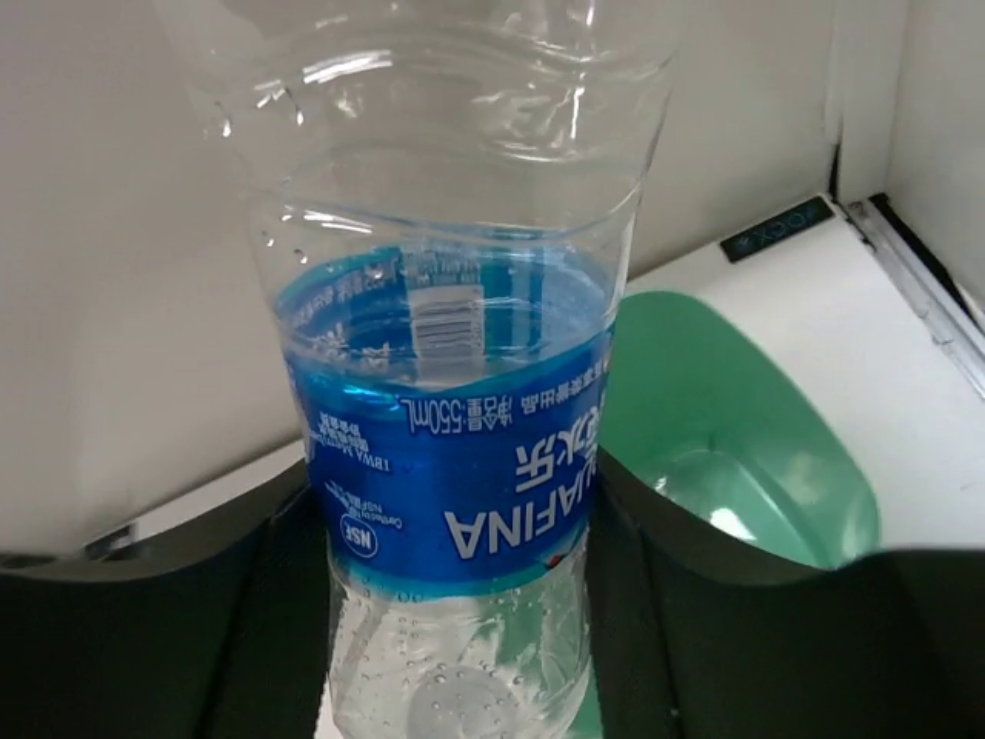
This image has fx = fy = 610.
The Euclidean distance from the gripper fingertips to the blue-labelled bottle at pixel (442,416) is 6.3cm.
